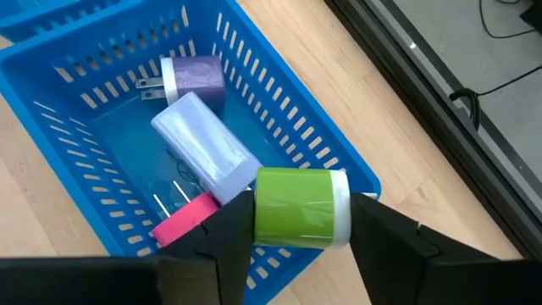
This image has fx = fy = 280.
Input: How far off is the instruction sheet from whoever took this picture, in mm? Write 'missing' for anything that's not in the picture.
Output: missing
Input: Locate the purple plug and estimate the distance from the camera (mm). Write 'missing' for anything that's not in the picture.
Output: [196, 78], 154 mm
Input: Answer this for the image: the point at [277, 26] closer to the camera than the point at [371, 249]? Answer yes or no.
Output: No.
